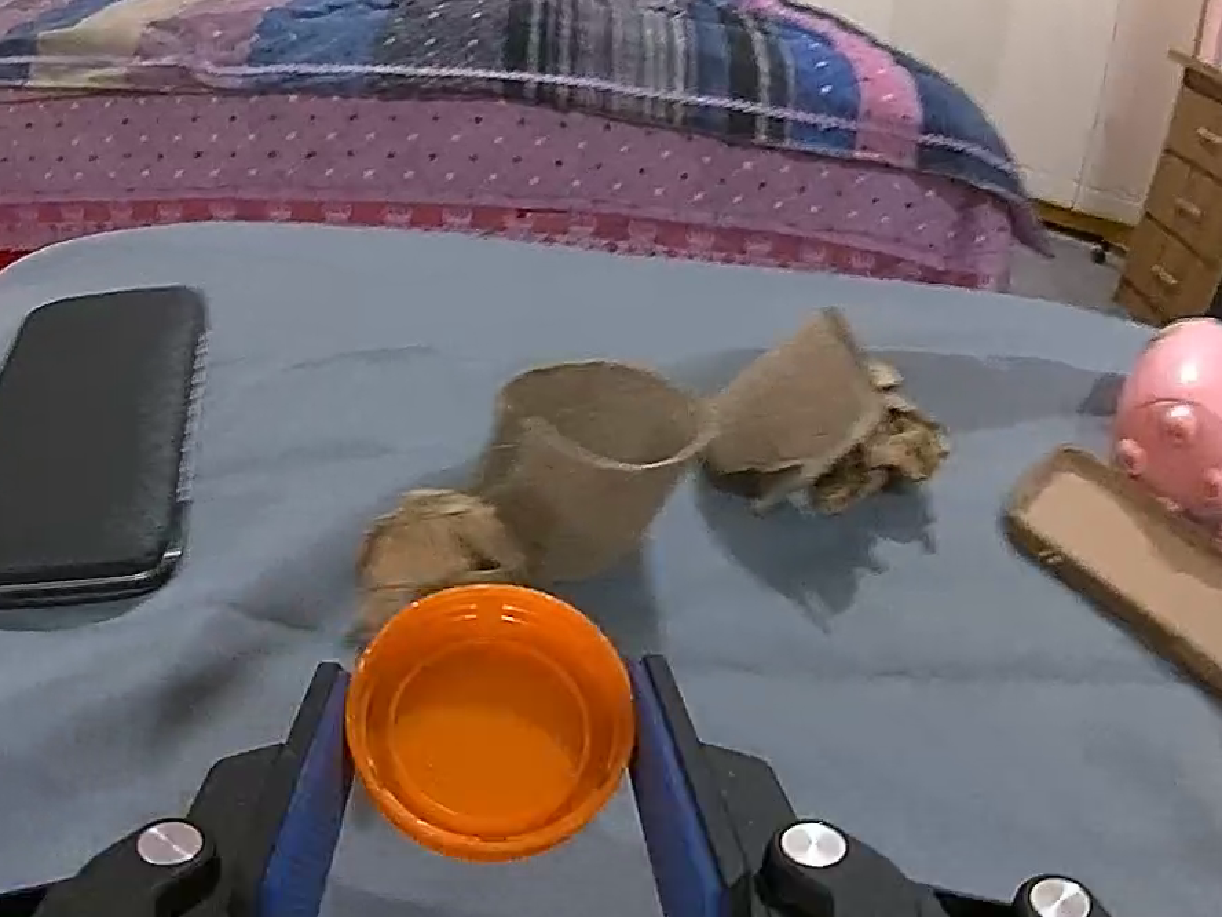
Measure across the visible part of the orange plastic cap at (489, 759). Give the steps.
True size ≈ 3.7 cm
Edges: (489, 584), (489, 859)
Size in pixels = 859 − 584 = 275 px
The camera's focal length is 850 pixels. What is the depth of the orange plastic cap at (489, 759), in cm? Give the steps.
Depth = focal length × true size ÷ size in pixels = 850 × 3.7 ÷ 275 = 11.4 cm
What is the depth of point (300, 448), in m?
0.27
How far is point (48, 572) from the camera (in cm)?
21.4
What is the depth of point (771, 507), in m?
0.27
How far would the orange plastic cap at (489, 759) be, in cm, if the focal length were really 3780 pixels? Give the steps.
Depth = focal length × true size ÷ size in pixels = 3780 × 3.7 ÷ 275 = 50.9 cm
